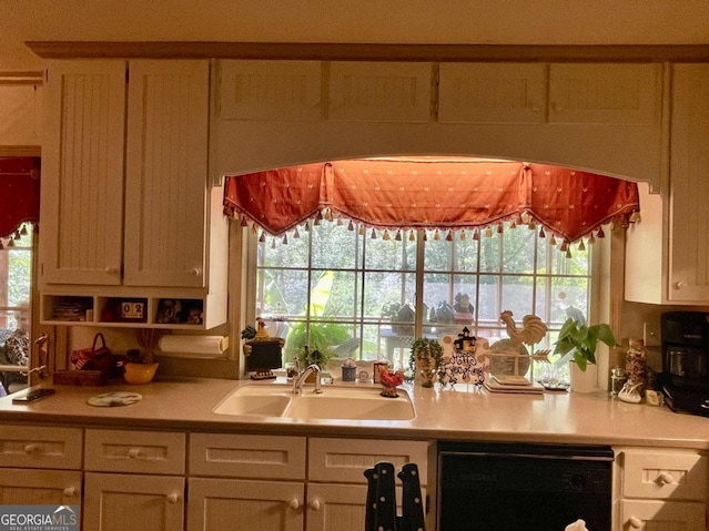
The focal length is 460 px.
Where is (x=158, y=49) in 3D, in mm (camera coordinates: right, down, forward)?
(-863, -951, 2023)

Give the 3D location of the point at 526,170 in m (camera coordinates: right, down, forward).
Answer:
(0.87, -0.48, 2.33)

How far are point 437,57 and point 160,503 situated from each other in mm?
2159

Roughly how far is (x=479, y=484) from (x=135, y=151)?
1972mm

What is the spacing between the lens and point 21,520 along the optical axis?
70.6 inches

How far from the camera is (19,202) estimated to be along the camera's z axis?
7.85 feet

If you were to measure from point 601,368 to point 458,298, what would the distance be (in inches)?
31.8

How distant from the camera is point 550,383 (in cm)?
237

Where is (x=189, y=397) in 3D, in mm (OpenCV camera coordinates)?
(-741, 592, 2063)

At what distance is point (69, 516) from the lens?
1790mm

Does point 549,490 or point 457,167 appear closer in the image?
point 549,490

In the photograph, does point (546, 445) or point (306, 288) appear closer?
point (546, 445)

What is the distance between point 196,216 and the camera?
6.63 feet

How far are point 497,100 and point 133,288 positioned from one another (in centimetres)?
179

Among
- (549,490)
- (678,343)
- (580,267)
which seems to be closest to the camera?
(549,490)

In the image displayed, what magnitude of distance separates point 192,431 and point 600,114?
2125mm

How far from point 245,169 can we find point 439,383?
1.42 metres

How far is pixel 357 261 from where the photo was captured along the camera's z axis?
2564 mm

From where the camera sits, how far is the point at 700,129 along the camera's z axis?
1.94 m

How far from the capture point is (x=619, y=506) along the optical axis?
67.6 inches

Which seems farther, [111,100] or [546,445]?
[111,100]

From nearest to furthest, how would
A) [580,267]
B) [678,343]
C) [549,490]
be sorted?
1. [549,490]
2. [678,343]
3. [580,267]

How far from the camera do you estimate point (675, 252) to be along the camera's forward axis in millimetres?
1945
